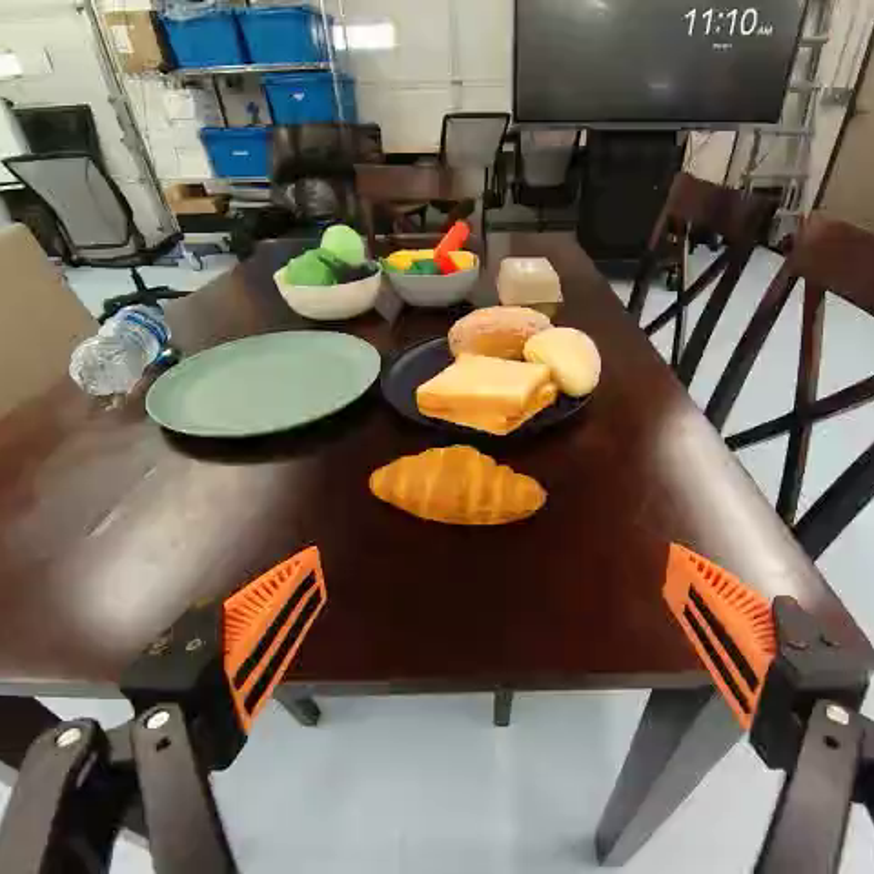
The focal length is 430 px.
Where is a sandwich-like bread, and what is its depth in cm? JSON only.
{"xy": [479, 392], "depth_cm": 41.4}
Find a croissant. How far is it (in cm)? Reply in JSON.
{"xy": [454, 483], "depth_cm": 33.1}
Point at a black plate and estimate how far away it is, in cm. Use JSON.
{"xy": [430, 355], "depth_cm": 57.3}
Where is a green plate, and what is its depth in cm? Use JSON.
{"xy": [264, 383], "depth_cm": 51.3}
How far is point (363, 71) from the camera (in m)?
2.991
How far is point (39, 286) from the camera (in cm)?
72.5
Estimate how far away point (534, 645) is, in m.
0.267
